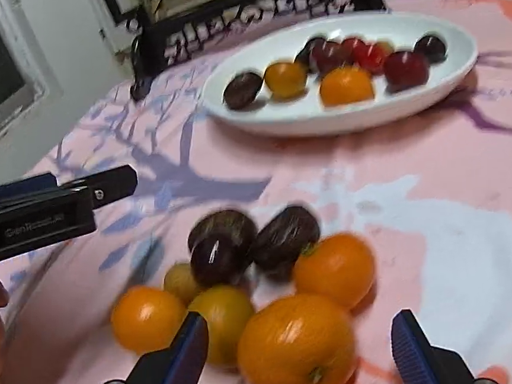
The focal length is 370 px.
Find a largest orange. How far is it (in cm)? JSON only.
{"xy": [298, 348], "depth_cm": 12.2}
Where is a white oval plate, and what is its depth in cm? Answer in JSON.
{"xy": [455, 76], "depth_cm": 22.1}
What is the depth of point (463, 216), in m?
0.18
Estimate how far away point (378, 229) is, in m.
0.19
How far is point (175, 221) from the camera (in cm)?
24.5
